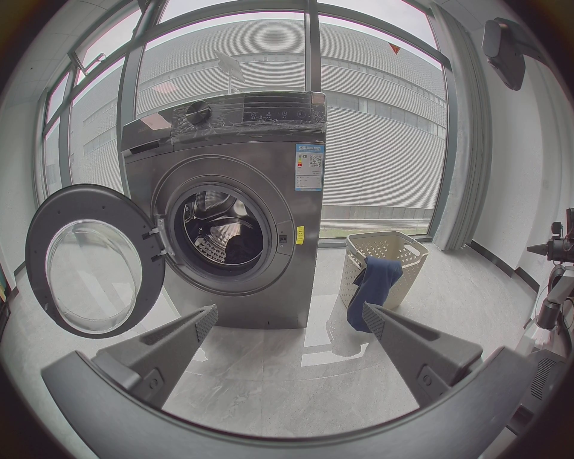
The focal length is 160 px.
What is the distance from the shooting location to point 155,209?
38.2 centimetres

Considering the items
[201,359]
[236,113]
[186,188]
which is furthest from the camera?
[201,359]

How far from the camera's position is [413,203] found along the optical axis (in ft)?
4.075

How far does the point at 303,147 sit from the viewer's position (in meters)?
0.326

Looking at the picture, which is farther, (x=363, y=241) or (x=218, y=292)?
(x=363, y=241)

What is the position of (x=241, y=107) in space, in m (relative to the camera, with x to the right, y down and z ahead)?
(-0.101, -0.270, 0.282)

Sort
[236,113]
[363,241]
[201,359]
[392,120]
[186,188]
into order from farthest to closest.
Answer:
[392,120]
[363,241]
[201,359]
[186,188]
[236,113]

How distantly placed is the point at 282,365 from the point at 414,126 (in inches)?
74.15

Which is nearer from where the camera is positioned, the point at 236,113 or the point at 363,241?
the point at 236,113

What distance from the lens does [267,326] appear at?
594mm

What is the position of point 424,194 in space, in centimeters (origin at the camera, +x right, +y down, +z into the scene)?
(137.6, -34.4, 121.2)

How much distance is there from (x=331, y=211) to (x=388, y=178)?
582 millimetres

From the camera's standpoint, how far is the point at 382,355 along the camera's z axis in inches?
18.10

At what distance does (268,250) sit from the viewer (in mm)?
440

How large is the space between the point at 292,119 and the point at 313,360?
77.8 centimetres

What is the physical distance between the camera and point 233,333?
0.585 meters

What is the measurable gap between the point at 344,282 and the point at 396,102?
144.5 cm

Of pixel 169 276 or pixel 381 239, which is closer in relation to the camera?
pixel 169 276

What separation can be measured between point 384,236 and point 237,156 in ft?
2.626

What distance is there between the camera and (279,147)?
1.064 feet

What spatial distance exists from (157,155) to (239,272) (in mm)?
430

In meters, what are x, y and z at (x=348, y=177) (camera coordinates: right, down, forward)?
(0.481, -0.403, 1.126)

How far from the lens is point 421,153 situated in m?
1.051
